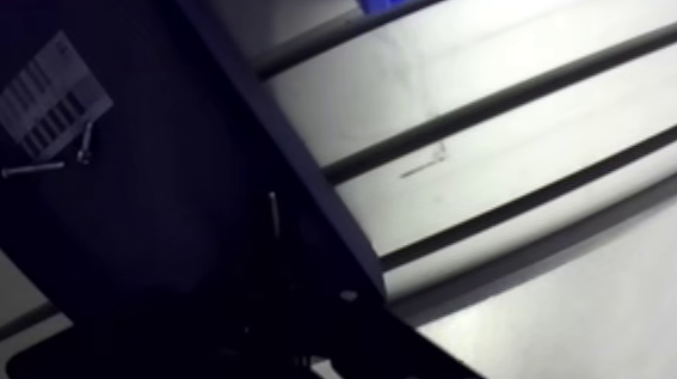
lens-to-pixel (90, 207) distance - 17 cm
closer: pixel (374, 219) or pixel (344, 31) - Pixel (344, 31)
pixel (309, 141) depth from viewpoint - 17 cm
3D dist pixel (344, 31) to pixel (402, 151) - 5 cm
